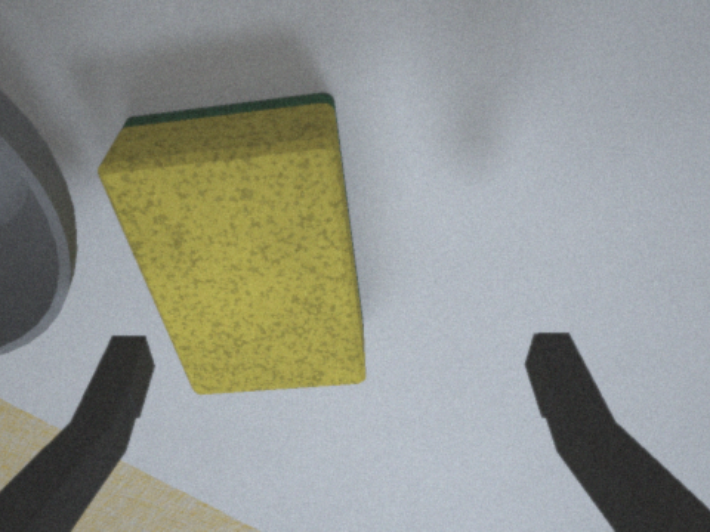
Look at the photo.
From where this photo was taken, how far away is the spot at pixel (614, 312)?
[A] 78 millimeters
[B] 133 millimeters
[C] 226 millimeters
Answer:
[C]
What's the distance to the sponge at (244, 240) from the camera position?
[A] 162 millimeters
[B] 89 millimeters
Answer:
[A]
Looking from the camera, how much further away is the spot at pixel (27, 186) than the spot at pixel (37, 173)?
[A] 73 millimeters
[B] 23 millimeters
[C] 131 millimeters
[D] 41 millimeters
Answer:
[D]
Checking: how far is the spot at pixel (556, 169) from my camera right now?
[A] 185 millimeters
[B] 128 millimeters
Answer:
[A]
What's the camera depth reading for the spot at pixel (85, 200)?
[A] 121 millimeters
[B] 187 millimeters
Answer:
[B]
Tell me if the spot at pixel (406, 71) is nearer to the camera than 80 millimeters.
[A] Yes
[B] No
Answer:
[B]
